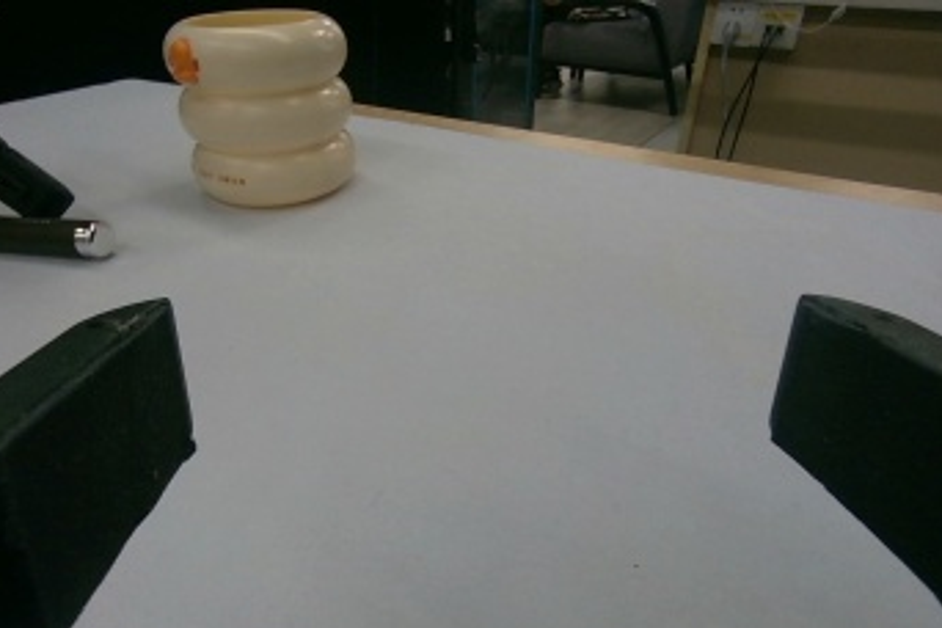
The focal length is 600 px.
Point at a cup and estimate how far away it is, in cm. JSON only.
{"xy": [254, 59], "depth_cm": 31.3}
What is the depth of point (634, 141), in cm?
280.4
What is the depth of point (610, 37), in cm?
300.0
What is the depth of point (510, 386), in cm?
21.8
